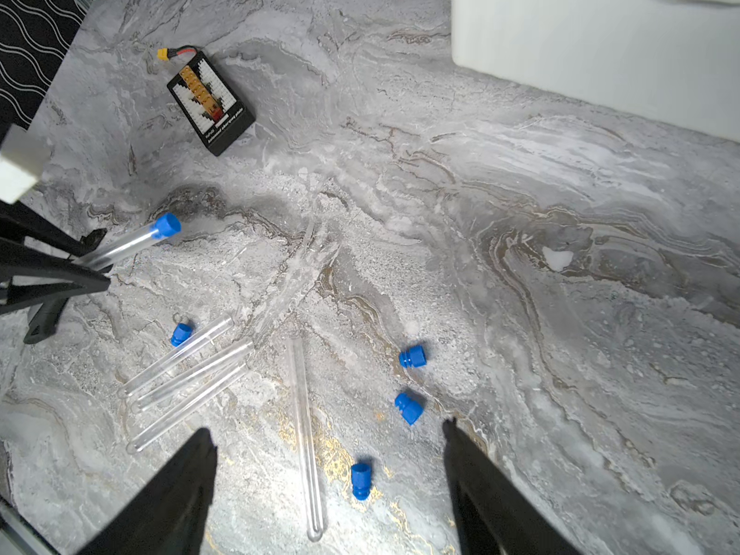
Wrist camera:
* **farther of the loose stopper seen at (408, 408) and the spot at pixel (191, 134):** spot at pixel (191, 134)
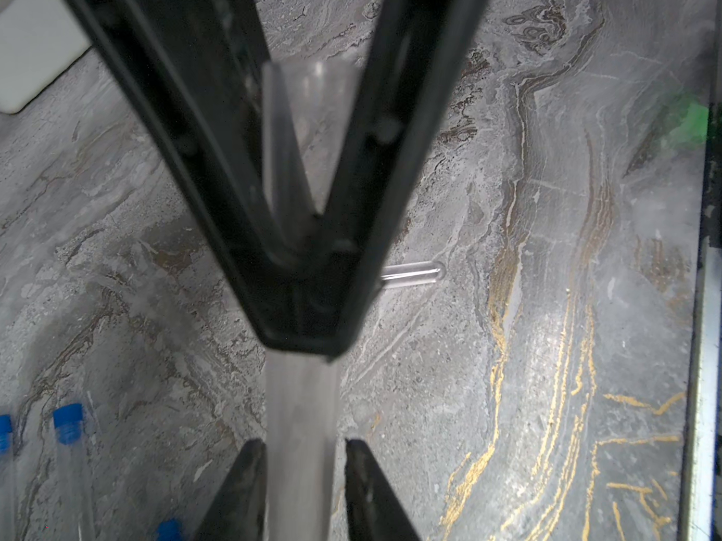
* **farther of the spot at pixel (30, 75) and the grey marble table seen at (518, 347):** spot at pixel (30, 75)
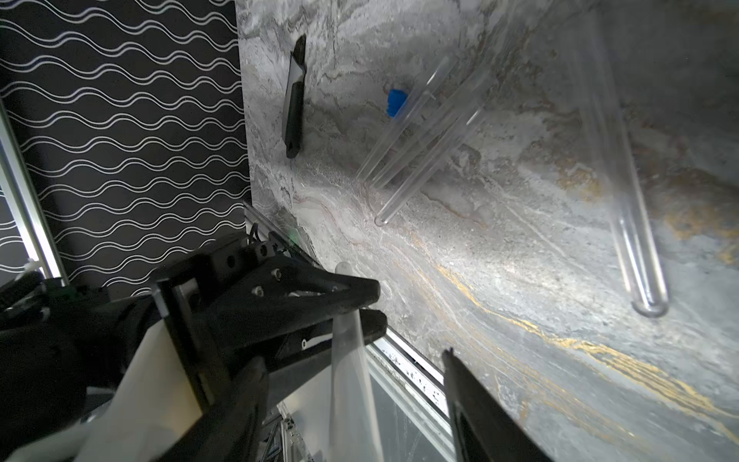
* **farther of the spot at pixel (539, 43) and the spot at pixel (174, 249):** spot at pixel (174, 249)
